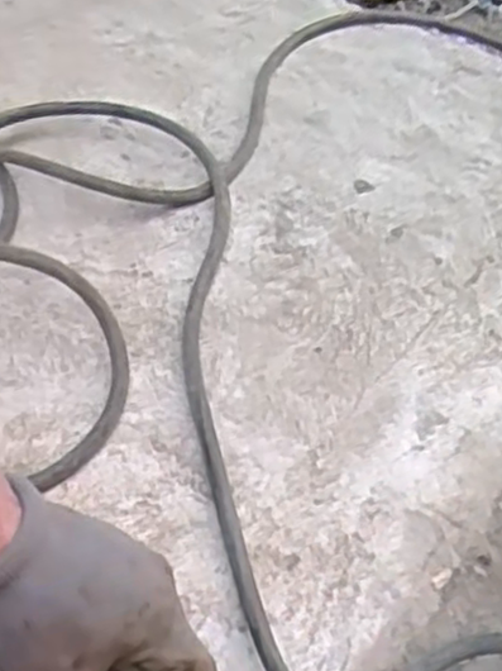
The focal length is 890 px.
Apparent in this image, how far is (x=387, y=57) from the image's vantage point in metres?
1.00

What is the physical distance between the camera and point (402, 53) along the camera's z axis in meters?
1.00

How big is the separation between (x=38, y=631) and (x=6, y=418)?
256 mm

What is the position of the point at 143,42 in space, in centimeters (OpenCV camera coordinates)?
(-11.6, -31.3, 95.3)

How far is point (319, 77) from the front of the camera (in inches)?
37.42

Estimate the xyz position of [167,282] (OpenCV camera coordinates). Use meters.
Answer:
(-0.067, -0.042, 0.711)

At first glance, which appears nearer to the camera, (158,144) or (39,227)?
(39,227)

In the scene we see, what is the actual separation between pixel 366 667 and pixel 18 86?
2.004 feet

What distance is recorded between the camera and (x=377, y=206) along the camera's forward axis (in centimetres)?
81.3

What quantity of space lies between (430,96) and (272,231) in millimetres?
292

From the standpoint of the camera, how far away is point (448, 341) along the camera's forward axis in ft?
2.34

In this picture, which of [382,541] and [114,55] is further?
[114,55]

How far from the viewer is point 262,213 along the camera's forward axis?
784mm

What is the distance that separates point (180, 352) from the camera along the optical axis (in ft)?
2.17

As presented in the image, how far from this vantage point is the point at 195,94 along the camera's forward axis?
2.930 feet

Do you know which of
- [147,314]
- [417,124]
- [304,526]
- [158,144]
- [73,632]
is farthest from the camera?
[417,124]

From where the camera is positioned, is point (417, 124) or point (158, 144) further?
point (417, 124)

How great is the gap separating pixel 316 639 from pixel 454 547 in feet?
0.43

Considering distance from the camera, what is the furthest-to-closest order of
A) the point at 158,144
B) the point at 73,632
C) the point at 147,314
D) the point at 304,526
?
the point at 158,144 > the point at 147,314 > the point at 304,526 > the point at 73,632

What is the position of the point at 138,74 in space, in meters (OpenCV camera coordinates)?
(-0.115, -0.266, 0.905)

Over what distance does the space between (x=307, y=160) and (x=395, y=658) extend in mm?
469

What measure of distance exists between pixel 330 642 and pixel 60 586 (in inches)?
9.31

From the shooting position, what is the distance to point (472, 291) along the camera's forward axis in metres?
0.75
